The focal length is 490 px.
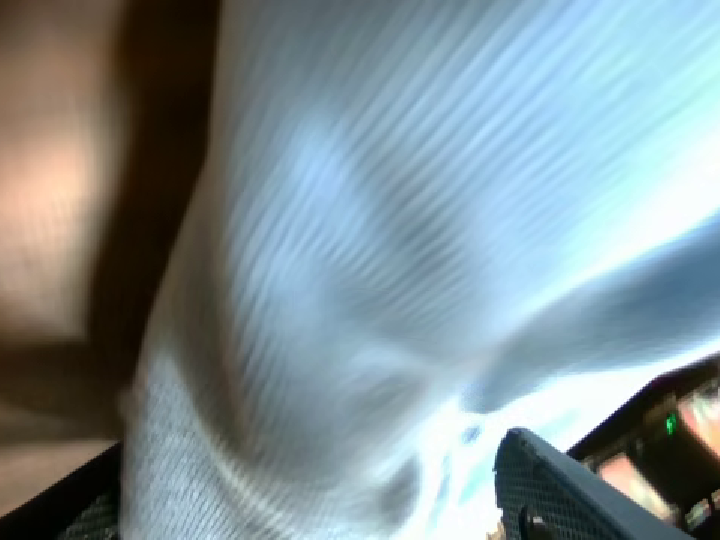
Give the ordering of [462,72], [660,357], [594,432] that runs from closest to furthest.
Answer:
[462,72]
[660,357]
[594,432]

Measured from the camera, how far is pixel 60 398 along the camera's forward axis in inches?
2.96

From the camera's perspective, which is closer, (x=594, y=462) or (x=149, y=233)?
(x=149, y=233)

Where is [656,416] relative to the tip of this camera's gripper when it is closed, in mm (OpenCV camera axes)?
(261, 93, 334)

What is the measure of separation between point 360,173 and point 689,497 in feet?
1.542

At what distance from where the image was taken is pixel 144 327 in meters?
0.074

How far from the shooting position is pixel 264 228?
0.212 feet

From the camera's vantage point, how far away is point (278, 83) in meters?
0.056

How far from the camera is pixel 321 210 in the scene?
66mm

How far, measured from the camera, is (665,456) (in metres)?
0.418

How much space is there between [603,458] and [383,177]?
465mm

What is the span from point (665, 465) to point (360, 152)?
473 millimetres

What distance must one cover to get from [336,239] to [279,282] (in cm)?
1.0

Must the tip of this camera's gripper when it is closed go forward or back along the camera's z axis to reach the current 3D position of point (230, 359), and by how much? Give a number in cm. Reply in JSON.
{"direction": "back", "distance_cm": 1.9}

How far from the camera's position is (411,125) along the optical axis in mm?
63

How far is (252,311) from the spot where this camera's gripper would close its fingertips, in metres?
0.039

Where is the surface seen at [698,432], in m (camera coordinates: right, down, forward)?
(0.298, 0.143, 0.436)

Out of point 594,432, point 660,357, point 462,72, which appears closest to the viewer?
point 462,72

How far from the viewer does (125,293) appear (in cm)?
6.7

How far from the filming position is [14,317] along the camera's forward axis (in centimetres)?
6.0

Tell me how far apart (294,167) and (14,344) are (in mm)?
45

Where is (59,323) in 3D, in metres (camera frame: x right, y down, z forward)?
(-0.041, 0.007, 0.065)

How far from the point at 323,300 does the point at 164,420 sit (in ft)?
0.116

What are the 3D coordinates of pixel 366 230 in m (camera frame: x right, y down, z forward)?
(0.001, -0.006, 0.070)

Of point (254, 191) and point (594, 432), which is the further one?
point (594, 432)

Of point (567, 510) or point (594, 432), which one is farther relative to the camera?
point (594, 432)

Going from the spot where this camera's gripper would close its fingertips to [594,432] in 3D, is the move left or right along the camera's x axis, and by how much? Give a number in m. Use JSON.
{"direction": "right", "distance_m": 0.213}
